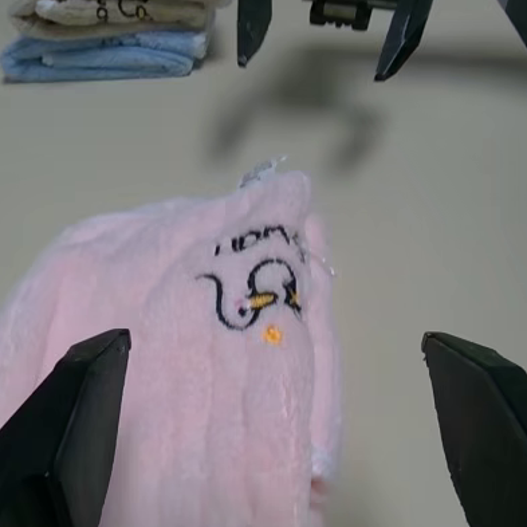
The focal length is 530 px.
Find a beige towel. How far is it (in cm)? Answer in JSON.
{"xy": [69, 3], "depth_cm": 40.2}
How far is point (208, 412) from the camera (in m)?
0.171
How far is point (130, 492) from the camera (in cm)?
16.3
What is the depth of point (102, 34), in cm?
42.5
